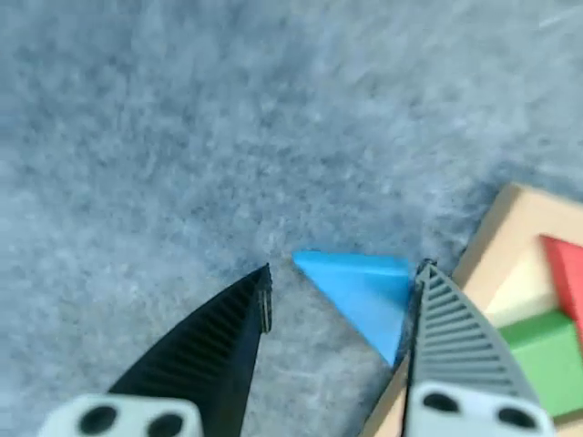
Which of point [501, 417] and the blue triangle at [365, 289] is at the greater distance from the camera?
The blue triangle at [365, 289].
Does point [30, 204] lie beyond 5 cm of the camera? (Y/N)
Y.
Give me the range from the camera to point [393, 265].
11.4 cm.
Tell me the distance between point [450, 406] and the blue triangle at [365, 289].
4.2 cm.
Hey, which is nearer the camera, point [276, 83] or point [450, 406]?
Point [450, 406].
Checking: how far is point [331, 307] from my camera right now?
12.6 cm.
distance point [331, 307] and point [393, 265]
2.5 cm.
